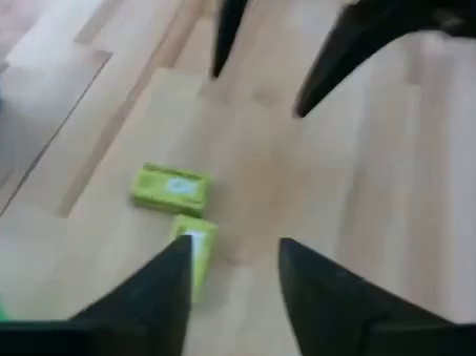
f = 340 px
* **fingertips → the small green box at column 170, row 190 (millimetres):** 118
